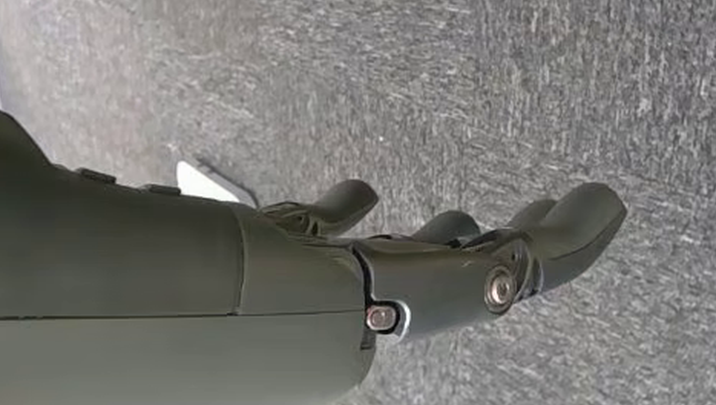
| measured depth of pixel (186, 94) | 51.8 inches. |
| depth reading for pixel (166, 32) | 51.9 inches. |
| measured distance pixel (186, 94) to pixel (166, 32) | 5.0 inches. |
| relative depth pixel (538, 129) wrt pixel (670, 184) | 4.0 inches. |
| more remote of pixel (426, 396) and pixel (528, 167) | Pixel (426, 396). |
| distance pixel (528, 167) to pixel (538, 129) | 1.8 inches. |
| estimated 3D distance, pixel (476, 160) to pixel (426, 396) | 14.8 inches. |
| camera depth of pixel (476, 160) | 29.7 inches. |
